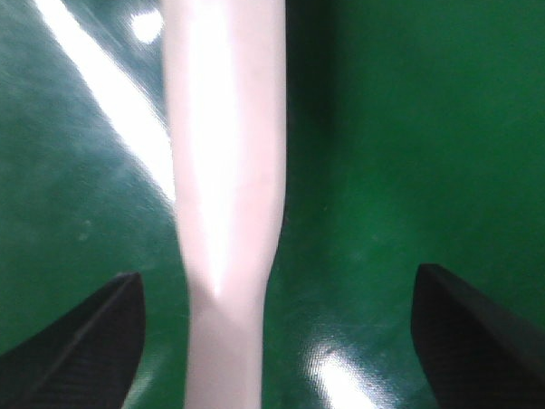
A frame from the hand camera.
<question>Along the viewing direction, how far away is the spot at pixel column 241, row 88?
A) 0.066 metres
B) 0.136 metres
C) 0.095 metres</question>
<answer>B</answer>
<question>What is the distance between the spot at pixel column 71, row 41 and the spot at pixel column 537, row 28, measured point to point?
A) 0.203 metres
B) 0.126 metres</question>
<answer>A</answer>
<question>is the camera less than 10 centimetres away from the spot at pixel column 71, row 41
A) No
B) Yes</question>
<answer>A</answer>
